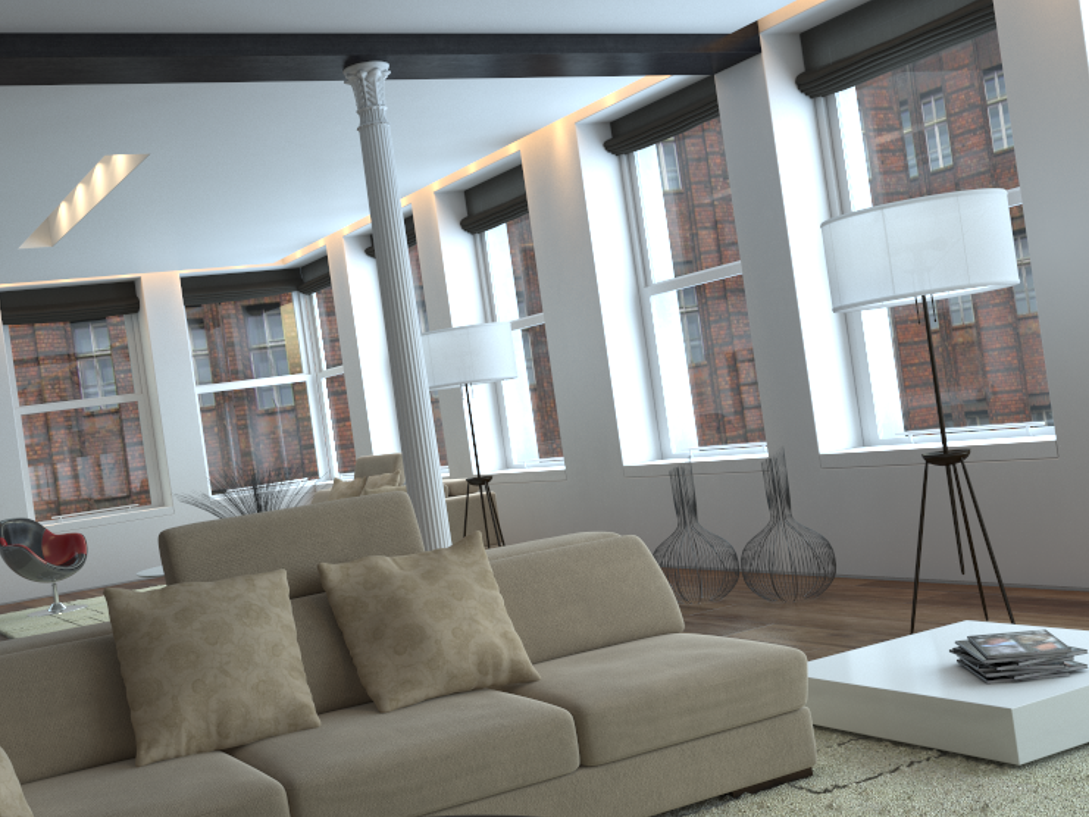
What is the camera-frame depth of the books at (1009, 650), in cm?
381.4
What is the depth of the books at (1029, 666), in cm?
380.9
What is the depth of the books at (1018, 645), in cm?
380.9
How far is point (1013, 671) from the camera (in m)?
3.809
